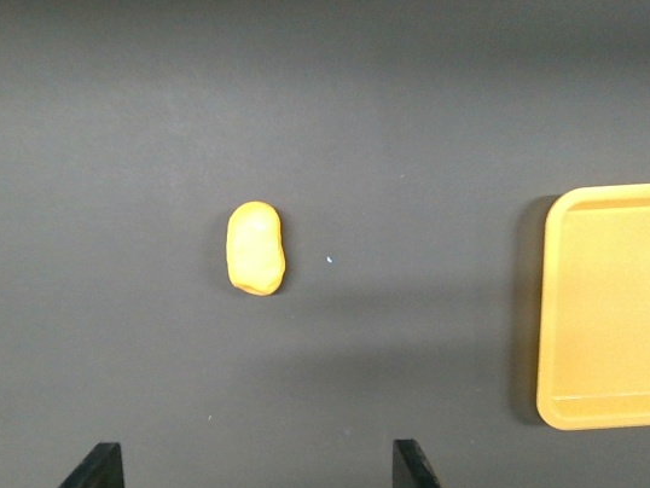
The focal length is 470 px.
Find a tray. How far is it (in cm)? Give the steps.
Location: (605, 308)
Edge pixels: (604, 187), (604, 427)
Apparent span = 427 - 187 = 240 px
Physical span ≈ 26.4 cm
Depth = focal length × physical span / apparent span = 470 × 26.4 / 240 = 51.7 cm
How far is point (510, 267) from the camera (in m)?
0.505
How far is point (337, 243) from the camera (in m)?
0.498
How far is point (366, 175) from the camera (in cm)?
48.3
